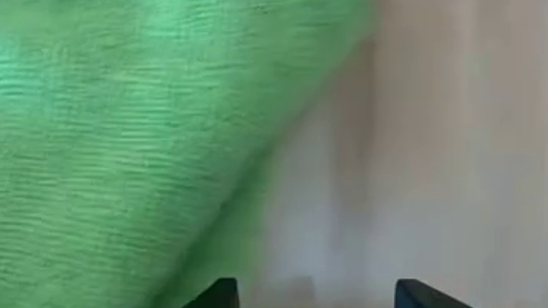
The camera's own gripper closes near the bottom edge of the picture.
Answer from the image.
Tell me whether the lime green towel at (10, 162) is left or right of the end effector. left
